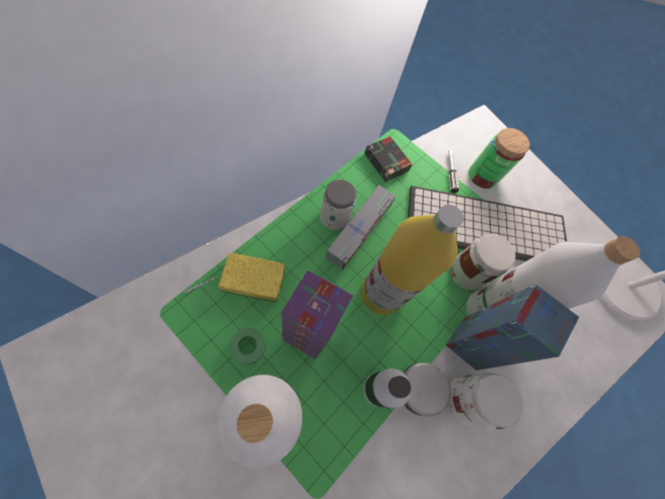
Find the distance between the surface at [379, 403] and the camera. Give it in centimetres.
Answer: 53.8
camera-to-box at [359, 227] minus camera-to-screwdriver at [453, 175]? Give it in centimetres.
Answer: -10.9
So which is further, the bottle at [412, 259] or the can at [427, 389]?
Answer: can
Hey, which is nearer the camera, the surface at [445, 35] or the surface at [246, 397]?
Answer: surface at [246, 397]
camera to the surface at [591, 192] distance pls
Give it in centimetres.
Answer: 167.4
